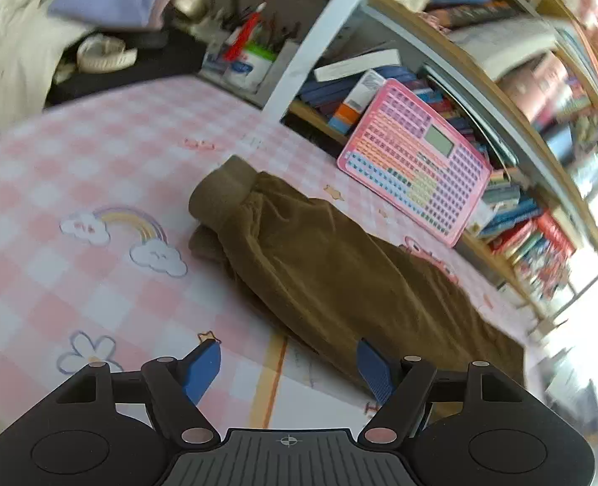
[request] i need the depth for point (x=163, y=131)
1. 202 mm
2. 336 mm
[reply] 2.
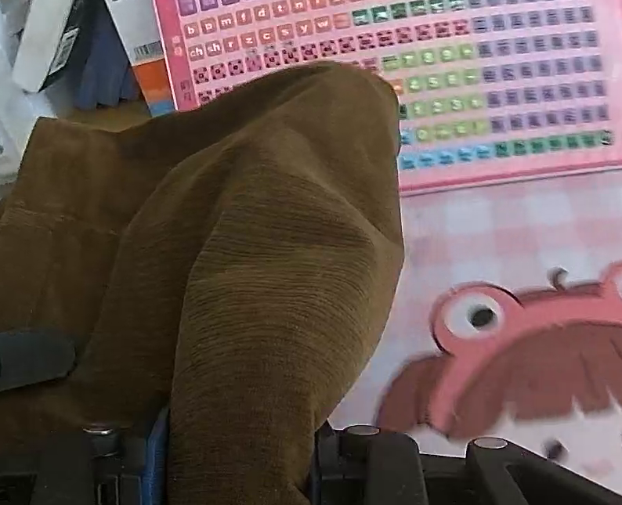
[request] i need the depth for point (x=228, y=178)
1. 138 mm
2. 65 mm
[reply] 1.
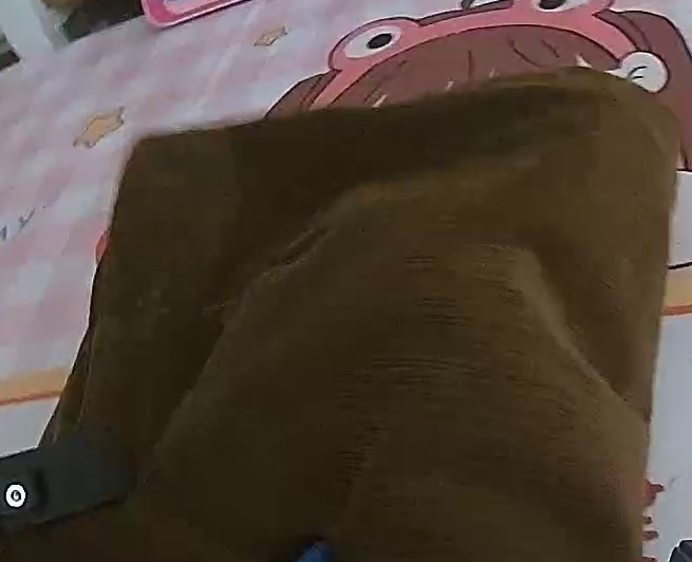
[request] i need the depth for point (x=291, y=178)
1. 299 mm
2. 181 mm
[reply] 2.
